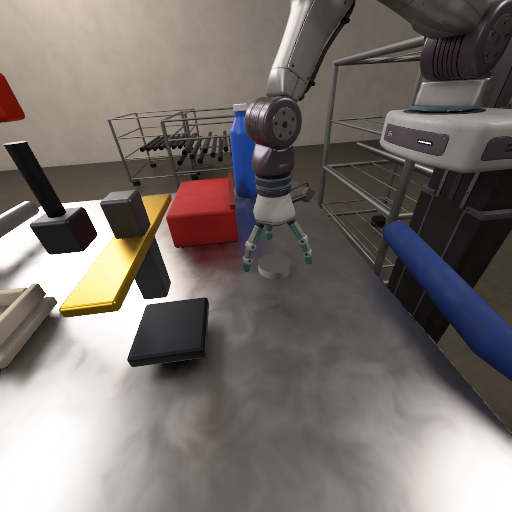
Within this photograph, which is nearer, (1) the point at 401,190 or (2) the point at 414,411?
(2) the point at 414,411

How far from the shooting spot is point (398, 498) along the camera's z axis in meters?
0.21

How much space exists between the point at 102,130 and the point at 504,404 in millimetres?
6829

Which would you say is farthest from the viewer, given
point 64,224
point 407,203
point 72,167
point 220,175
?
point 72,167

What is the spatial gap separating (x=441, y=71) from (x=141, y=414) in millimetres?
756

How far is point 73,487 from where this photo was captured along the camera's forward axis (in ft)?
0.76

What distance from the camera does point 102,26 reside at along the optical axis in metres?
4.17

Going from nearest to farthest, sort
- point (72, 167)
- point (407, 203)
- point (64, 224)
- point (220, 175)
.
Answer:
1. point (64, 224)
2. point (407, 203)
3. point (220, 175)
4. point (72, 167)

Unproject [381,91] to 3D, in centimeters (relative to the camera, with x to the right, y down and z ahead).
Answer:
(280.8, -368.1, 524.8)

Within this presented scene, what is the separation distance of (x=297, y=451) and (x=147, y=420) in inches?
6.88

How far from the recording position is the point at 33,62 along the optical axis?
4.33 meters

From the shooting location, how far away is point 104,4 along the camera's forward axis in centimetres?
402.6

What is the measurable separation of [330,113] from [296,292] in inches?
67.78

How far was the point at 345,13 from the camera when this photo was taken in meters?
0.29

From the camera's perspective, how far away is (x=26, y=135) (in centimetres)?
494.3

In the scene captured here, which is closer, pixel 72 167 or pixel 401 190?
pixel 401 190

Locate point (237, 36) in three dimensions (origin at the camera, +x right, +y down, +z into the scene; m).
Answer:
(-0.351, -4.168, 4.454)

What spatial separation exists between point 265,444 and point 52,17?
673.1 centimetres

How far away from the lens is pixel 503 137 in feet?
1.20

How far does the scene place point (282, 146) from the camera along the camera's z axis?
332 mm

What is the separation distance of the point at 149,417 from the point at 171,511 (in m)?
0.09

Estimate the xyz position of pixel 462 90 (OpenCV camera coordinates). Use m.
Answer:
(0.399, -0.320, 0.454)

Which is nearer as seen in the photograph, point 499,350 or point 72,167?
point 499,350
